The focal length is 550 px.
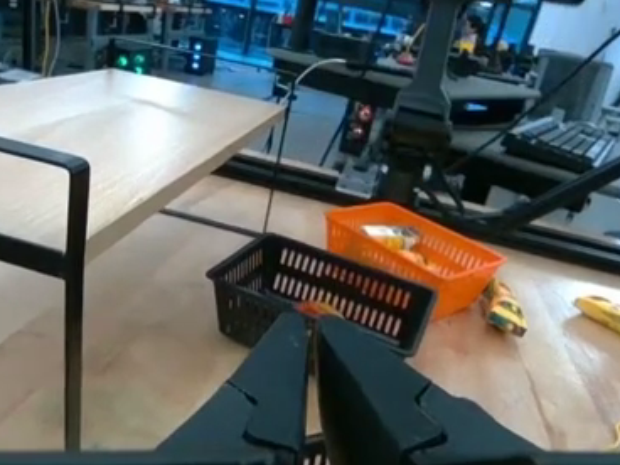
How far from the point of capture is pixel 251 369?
0.260 ft

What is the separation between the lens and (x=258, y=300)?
1.293 ft

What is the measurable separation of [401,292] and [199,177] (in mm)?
214

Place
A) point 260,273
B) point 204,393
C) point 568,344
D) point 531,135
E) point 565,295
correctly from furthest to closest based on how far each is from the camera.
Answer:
1. point 531,135
2. point 565,295
3. point 568,344
4. point 260,273
5. point 204,393

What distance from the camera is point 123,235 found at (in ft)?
0.778

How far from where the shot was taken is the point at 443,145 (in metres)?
0.730

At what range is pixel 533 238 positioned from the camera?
766 mm

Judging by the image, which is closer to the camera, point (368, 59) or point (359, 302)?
point (359, 302)

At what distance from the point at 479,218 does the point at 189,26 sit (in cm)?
361.6

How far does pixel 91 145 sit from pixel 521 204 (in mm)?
621

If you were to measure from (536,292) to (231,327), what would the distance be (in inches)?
15.07

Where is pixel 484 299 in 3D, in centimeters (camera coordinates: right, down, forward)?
(17.4, 6.7, 57.0)

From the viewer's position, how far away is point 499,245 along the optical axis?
2.515 feet

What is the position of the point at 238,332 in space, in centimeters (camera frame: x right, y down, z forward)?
(-5.6, 7.7, 41.5)

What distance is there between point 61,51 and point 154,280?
364.7 centimetres

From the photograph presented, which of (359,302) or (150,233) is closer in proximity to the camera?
(359,302)

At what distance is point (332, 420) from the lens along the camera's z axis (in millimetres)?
92

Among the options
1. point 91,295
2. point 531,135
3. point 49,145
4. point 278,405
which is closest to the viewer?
point 278,405

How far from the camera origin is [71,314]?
7.94 inches

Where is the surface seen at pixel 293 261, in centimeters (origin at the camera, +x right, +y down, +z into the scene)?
(-1.6, 2.6, 49.0)

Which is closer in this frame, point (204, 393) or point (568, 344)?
point (204, 393)

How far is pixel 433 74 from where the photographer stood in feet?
2.310

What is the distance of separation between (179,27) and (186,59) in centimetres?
23.2
